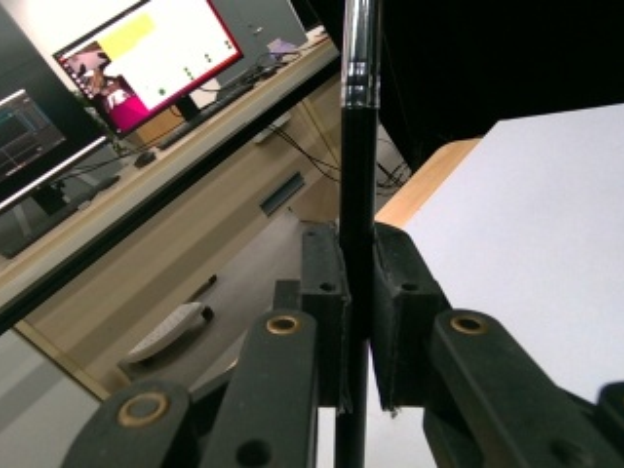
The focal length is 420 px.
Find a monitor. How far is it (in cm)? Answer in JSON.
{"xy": [149, 57], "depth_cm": 163.3}
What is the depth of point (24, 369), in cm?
118.4
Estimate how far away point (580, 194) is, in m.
0.39
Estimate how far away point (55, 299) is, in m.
1.24
